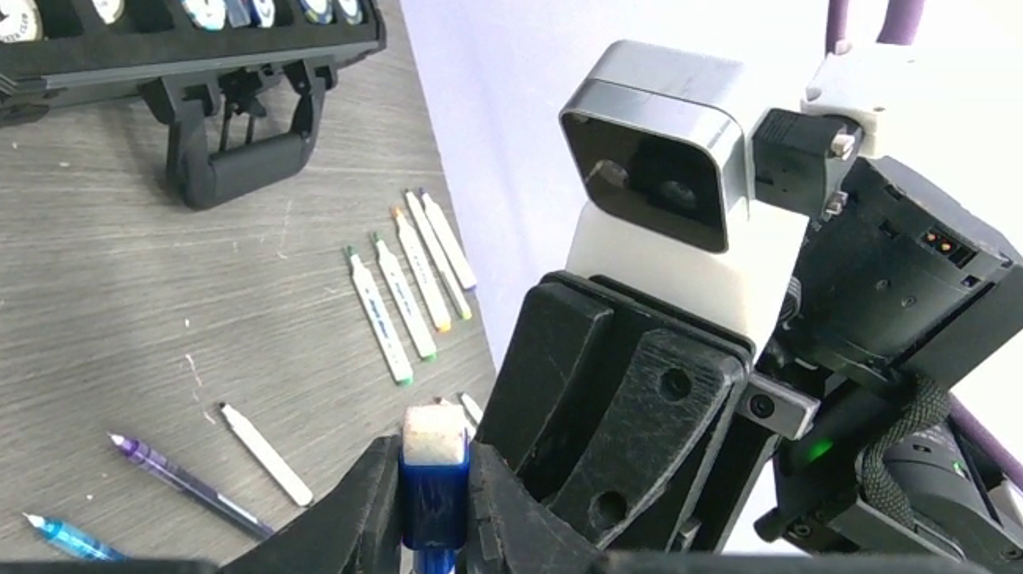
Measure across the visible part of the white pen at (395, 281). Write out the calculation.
Actual size ~ 11.2 cm
Endpoints: (374, 233), (431, 359)
Size in pixels = sqrt((431 - 374)**2 + (359 - 233)**2) = 138 px
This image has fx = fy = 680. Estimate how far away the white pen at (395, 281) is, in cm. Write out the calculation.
Distance from the camera = focal length * actual size / size in pixels = 680 * 11.2 / 138 = 55.2 cm
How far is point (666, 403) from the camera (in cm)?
15.6
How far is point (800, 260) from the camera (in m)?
0.21
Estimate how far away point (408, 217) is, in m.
0.58
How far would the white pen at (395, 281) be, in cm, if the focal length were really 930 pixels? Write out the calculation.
Distance from the camera = focal length * actual size / size in pixels = 930 * 11.2 / 138 = 75.5 cm
